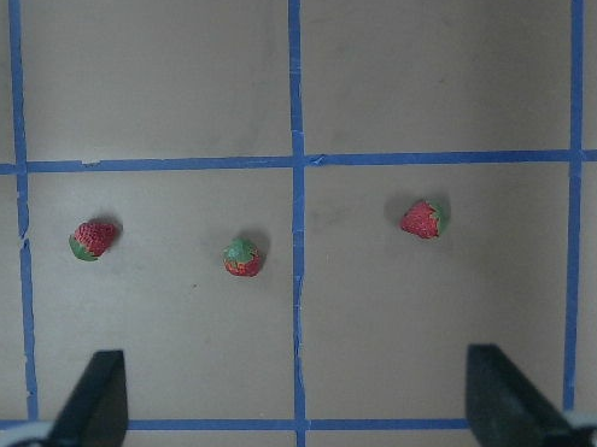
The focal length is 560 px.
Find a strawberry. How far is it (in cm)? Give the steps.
Location: (423, 221)
Opposite edges: (407, 211), (444, 229)
Span in the image = √((444 - 407)² + (229 - 211)²) = 41 px
Actual span ≈ 3.2 cm
Distance from the camera = focal length × actual span / span in the image = 560 × 3.2 / 41 = 43.7 cm
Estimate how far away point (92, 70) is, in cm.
48.4
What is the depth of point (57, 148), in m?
0.49
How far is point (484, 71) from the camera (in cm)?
47.3
